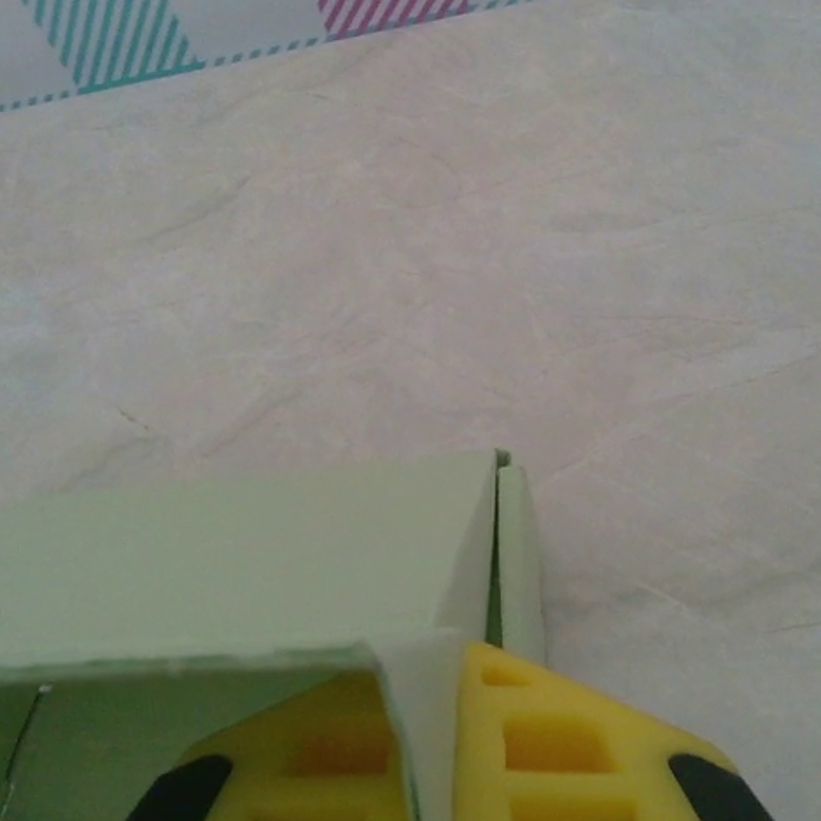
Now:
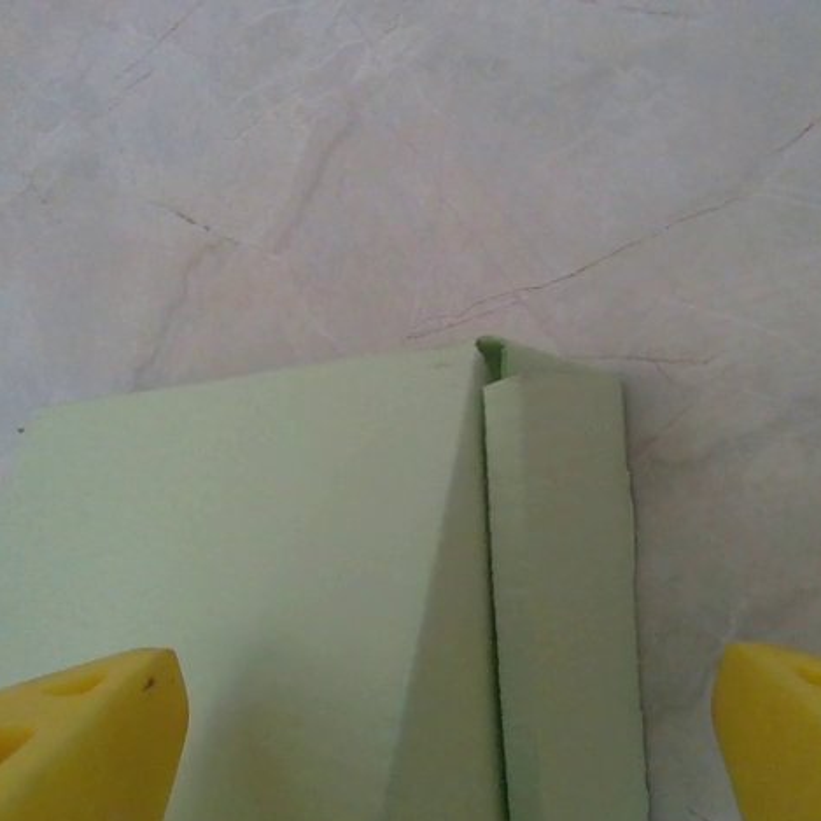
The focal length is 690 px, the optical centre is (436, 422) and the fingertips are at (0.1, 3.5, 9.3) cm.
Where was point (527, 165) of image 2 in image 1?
[412, 447]
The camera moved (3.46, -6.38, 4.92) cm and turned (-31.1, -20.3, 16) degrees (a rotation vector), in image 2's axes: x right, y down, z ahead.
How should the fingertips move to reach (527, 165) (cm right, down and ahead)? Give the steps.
In image 1: (412, 447)
Lens distortion: small
Corrected for the turn = (412, 447) rotated by (31.1, 20.3, -16) degrees = (631, -3)
Shift in y = -3 - 165 = -168 px
Pixels from centre = -3 - 422 = -425 px
Depth = (focal length · move down - pixels from centre · move ahead) / shift = (690 · (-6.38) - (-425) · 4.92) / (-168) = (-4402.2 - (-2091)) / (-168) = -2311.2 / (-168) = 13.8 cm
Right of the camera = (x - centre x) · depth / focal length = (527 - 436) · 13.8 / 690 = 1.8 cm
Down from the camera = (y - centre y) · depth / focal length = (165 - 422) · 13.8 / 690 = -5.1 cm
Offset = (right, down, depth) - fingertips = (1.8, -5.1, 13.8) - (0.1, 3.5, 9.3) = (1.7, -8.6, 4.5) cm
Would closing now pinch that exact spot? no
